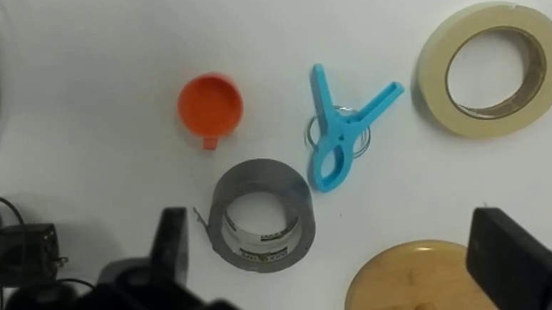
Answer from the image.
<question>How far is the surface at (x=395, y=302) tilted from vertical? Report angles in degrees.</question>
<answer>89°.</answer>
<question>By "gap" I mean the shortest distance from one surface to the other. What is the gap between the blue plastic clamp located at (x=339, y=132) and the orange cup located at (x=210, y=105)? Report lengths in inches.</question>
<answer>2.5 in.</answer>
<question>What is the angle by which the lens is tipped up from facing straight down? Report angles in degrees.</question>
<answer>23°.</answer>
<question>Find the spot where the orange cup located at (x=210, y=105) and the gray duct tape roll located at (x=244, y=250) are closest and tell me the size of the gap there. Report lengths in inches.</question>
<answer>1.4 in.</answer>
